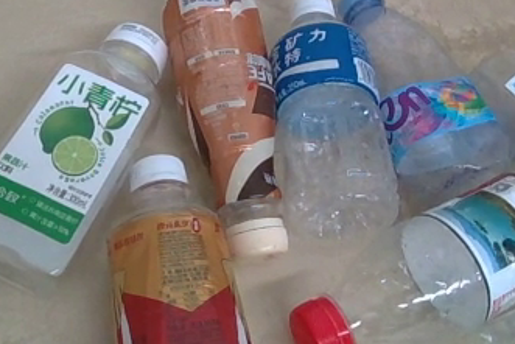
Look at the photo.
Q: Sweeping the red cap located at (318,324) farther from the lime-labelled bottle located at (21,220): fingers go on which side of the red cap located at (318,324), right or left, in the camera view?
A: left
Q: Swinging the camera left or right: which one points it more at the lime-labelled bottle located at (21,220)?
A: left
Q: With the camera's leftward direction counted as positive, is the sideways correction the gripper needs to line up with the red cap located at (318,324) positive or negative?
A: negative
